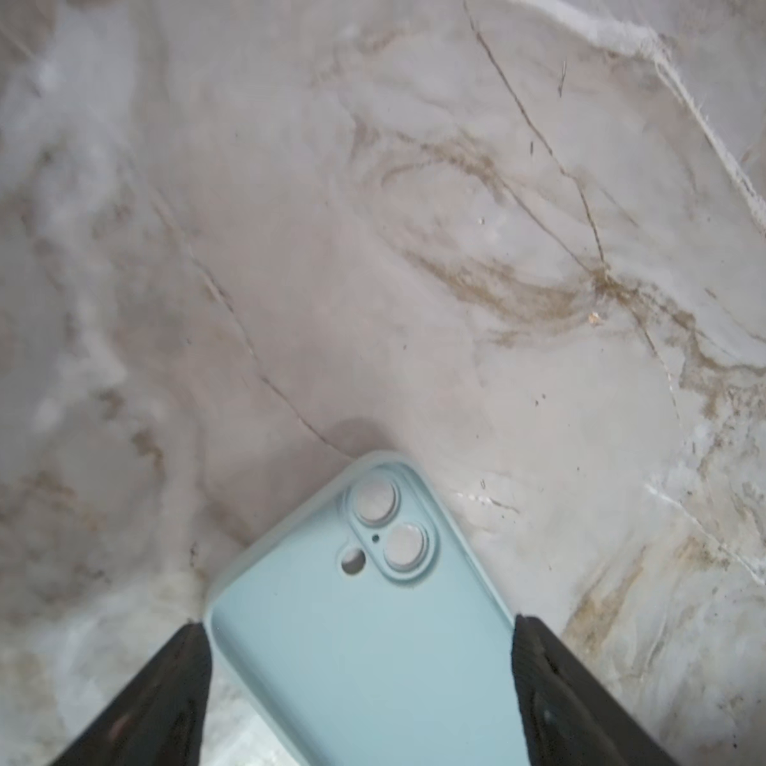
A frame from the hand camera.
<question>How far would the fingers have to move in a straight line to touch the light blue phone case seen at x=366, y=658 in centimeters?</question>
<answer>5.0</answer>
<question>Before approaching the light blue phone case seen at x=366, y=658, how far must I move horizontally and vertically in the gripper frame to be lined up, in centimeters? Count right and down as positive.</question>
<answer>(0.2, 4.2)</answer>
